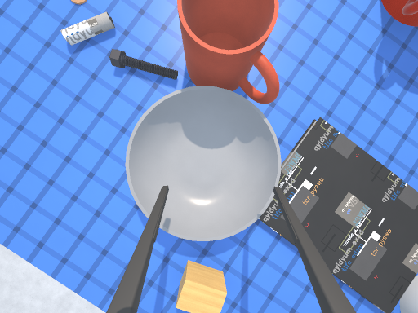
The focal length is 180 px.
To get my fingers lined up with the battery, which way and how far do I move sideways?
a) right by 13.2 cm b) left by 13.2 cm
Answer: b
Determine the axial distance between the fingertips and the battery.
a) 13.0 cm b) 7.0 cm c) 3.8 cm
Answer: a
